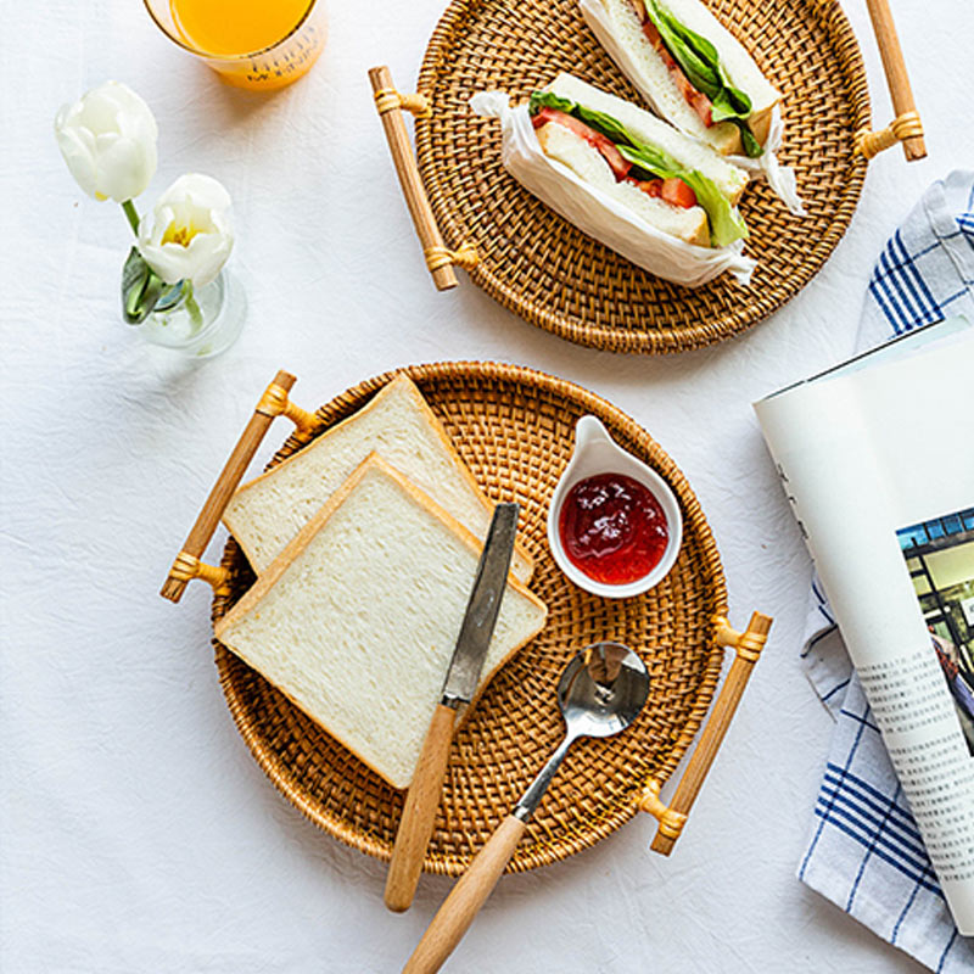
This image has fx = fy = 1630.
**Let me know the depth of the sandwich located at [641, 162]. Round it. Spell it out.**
eighty centimetres

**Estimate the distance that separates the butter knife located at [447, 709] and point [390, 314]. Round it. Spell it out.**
twenty-one centimetres

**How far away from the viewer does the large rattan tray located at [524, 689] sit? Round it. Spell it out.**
eighty-one centimetres

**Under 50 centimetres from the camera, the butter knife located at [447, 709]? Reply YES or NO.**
NO

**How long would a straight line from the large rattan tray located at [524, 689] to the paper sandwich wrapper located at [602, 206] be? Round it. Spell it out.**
twenty-four centimetres

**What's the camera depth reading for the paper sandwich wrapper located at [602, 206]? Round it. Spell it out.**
seventy-nine centimetres

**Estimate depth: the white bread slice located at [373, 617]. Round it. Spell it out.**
seventy-nine centimetres

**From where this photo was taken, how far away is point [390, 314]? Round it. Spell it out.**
eighty-four centimetres

